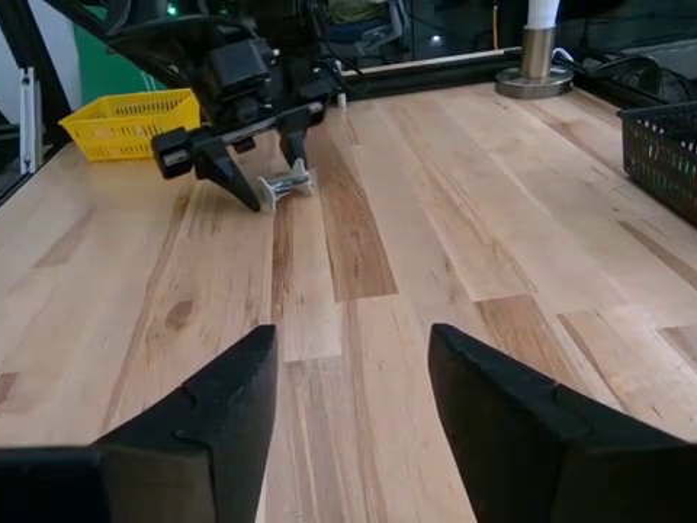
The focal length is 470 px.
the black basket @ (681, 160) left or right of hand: right
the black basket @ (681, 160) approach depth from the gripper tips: 0.24m
